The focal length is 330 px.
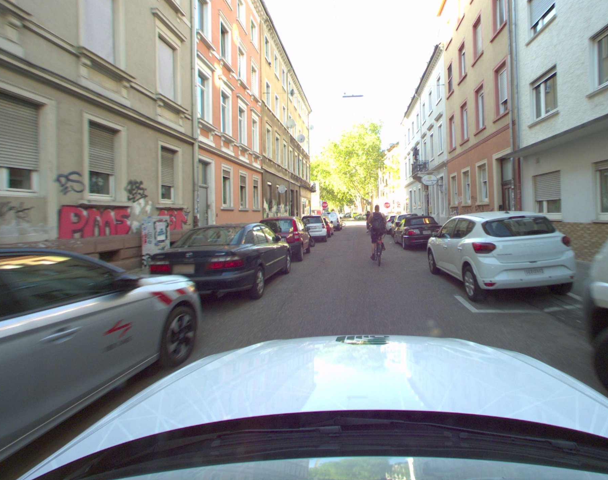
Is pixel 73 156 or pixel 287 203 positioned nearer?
pixel 73 156

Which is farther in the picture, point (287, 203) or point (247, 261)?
point (287, 203)

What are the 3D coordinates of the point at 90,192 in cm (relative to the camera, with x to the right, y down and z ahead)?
(-483, -112, 846)

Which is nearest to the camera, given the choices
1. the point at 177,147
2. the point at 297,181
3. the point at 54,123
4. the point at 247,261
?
the point at 247,261

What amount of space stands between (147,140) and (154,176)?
105 centimetres

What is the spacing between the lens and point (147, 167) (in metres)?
10.3

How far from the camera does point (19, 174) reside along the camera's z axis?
7463 millimetres

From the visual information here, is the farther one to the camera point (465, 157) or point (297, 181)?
point (297, 181)

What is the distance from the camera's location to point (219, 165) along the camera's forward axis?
15270 mm

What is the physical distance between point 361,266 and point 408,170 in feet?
95.5

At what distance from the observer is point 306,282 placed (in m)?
7.63

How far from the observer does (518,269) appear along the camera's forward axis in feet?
15.6

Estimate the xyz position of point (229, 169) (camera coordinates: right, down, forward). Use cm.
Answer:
(-345, -337, 1630)

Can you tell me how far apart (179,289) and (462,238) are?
15.5ft

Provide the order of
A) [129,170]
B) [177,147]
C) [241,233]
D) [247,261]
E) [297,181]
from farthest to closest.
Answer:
[297,181]
[177,147]
[129,170]
[241,233]
[247,261]

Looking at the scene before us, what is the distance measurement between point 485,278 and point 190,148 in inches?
439

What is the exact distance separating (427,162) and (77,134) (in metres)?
23.0

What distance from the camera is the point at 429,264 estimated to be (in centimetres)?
824

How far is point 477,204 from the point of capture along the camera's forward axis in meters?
14.5

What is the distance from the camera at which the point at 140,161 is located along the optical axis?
998 centimetres

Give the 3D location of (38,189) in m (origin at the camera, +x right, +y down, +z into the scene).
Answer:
(-5.14, -1.04, 7.40)

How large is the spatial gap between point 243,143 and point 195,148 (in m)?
5.06

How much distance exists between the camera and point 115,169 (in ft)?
30.5
